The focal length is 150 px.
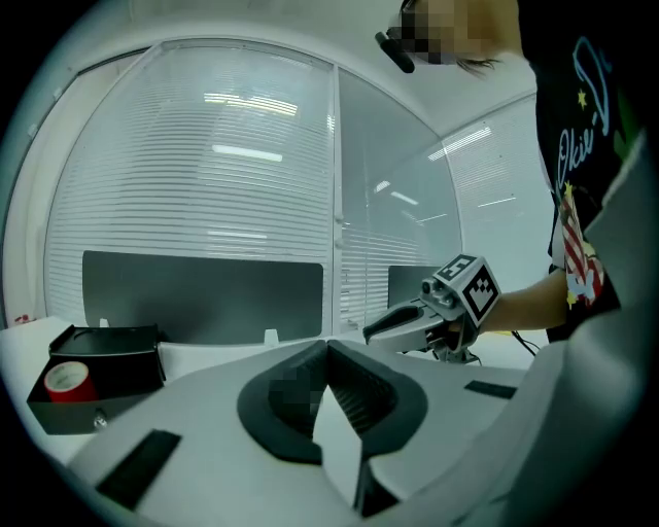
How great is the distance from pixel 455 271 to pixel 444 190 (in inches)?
49.99

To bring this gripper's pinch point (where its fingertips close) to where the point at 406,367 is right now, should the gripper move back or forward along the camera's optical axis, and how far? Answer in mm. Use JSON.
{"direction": "back", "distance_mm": 54}

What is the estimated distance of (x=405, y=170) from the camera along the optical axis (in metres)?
0.784

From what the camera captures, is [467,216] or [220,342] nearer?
[220,342]

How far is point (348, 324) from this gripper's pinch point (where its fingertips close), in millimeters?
482

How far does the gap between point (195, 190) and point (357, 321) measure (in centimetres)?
70.9

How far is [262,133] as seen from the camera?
454 millimetres

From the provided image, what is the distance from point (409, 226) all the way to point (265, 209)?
26.85 inches

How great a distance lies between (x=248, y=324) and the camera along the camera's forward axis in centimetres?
38.3

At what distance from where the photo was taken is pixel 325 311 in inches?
19.95

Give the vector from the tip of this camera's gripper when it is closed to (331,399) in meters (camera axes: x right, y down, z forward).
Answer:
(-0.002, 0.202, 0.114)

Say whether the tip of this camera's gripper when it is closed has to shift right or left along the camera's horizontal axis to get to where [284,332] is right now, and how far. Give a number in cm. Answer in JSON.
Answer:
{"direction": "left", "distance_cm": 13.5}

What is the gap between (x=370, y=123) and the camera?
700 mm

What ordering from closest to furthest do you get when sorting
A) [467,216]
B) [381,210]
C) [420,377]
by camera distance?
[420,377]
[381,210]
[467,216]

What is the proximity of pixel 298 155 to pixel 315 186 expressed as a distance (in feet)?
0.460

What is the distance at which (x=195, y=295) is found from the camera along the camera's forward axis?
12.79 inches

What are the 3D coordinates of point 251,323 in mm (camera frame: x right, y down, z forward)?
(-210, 179, 387)

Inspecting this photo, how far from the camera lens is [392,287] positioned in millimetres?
629

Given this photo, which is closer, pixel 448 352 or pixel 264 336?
pixel 448 352

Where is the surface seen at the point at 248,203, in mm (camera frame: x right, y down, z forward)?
(-243, -172, 433)

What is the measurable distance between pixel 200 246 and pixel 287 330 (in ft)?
1.158

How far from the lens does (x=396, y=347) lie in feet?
0.559

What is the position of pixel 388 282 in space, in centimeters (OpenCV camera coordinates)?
(25.9, 9.9, 62.9)

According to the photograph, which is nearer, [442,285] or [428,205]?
[442,285]

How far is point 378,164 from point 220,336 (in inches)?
36.79

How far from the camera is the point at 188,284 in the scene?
0.319 m

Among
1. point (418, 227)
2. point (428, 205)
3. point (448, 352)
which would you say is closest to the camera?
point (448, 352)
